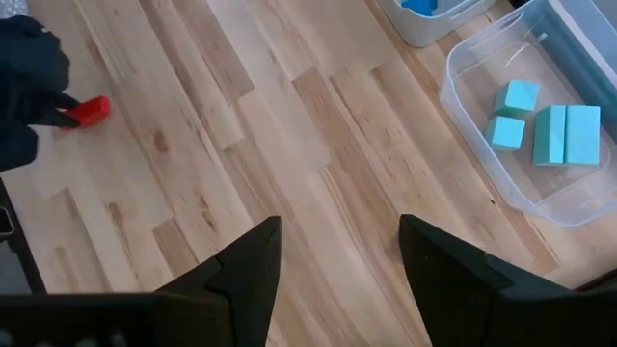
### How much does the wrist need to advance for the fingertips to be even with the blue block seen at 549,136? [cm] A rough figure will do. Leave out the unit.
22

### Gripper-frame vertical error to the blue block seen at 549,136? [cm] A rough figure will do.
2 down

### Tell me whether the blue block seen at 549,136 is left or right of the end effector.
right

